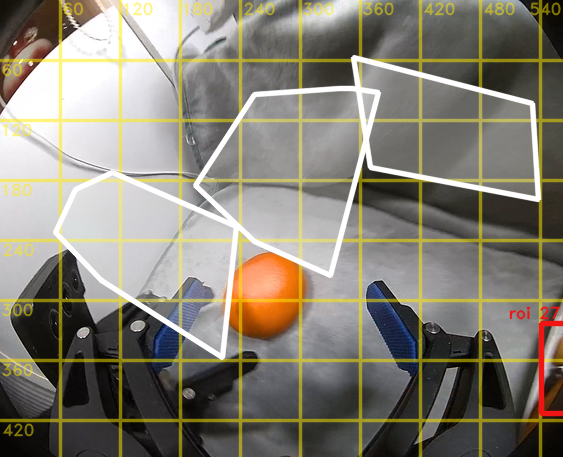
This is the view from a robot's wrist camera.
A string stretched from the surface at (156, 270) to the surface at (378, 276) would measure 32.3 centimeters.
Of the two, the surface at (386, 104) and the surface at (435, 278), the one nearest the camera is the surface at (386, 104).
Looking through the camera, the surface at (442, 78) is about 7.5 centimeters away.
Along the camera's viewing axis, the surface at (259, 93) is 19.0 centimeters out.
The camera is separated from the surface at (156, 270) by 30.7 centimeters.
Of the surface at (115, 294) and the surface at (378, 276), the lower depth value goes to the surface at (378, 276).
